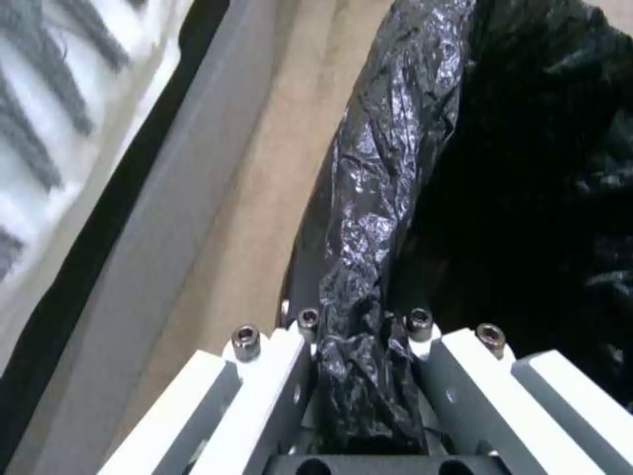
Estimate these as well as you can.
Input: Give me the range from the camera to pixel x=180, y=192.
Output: Close to 53.7cm.
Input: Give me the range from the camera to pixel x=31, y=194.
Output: Close to 25.2cm.
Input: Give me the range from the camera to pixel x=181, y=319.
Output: Close to 56.9cm.
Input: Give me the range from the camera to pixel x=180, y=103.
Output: Close to 52.8cm.
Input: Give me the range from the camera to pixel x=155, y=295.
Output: Close to 52.3cm.
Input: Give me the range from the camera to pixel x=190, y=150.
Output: Close to 54.1cm.
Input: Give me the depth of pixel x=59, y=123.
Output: Somewhere near 26.9cm.
